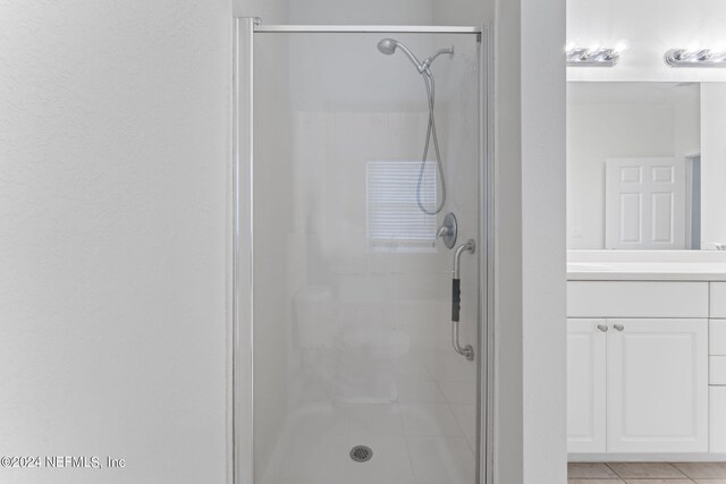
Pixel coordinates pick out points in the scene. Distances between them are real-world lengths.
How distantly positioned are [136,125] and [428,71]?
101cm

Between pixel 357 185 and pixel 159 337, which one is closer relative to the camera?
pixel 159 337

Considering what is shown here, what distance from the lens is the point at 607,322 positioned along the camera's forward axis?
1970 mm

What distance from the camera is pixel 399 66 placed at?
1504mm

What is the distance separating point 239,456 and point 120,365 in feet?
2.82

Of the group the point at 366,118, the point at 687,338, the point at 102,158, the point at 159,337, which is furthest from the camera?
the point at 687,338

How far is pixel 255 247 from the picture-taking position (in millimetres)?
1510

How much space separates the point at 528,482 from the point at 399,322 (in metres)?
0.60

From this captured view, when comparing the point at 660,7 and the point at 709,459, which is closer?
the point at 709,459

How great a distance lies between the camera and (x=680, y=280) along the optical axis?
196cm

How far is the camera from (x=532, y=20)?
1299 millimetres

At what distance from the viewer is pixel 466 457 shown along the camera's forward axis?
5.01 ft

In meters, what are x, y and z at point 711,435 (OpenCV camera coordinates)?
(1.54, 0.86, 1.96)

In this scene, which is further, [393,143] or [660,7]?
[660,7]

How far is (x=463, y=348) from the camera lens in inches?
60.3

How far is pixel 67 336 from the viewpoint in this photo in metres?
0.64

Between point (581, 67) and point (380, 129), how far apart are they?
164cm

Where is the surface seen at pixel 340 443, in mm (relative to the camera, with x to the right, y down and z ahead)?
(-77, 705, 1550)

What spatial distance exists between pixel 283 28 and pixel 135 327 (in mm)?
1105

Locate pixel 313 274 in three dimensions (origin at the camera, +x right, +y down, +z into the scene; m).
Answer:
(-0.17, 0.11, 1.52)

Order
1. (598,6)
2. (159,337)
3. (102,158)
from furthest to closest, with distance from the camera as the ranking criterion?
(598,6) → (159,337) → (102,158)

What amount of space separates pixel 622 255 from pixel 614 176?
443 millimetres

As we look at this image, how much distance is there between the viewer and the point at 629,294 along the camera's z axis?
1.97 metres
